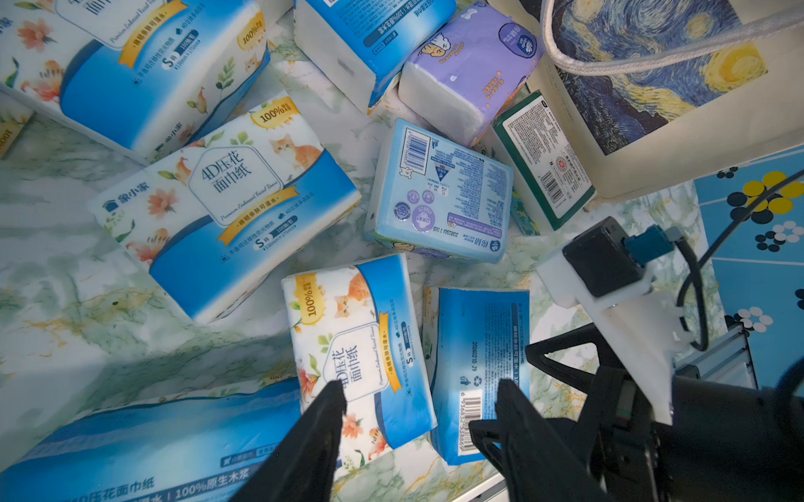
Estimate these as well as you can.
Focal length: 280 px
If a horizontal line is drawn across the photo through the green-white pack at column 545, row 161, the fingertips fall below it.
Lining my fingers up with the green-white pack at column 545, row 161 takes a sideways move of 148mm to the right.
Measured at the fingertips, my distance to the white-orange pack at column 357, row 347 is 118mm.
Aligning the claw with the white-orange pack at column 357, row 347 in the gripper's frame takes 42mm to the left and 70mm down.
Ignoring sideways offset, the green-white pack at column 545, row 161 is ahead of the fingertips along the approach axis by 261mm.
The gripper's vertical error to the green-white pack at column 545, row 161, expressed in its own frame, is 14mm up.
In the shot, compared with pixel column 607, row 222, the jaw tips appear lower.
